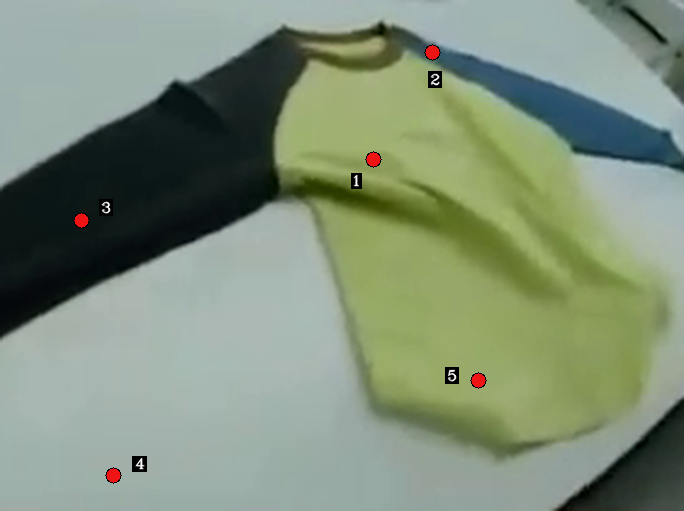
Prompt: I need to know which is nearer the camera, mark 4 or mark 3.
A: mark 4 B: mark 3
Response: A: mark 4

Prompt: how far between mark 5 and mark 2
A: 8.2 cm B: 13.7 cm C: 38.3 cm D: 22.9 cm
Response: C: 38.3 cm

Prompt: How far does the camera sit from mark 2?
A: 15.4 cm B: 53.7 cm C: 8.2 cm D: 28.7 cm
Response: B: 53.7 cm

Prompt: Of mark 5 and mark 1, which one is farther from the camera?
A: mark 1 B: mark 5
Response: A: mark 1

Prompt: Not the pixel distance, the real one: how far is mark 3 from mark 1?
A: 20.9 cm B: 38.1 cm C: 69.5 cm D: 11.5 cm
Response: A: 20.9 cm

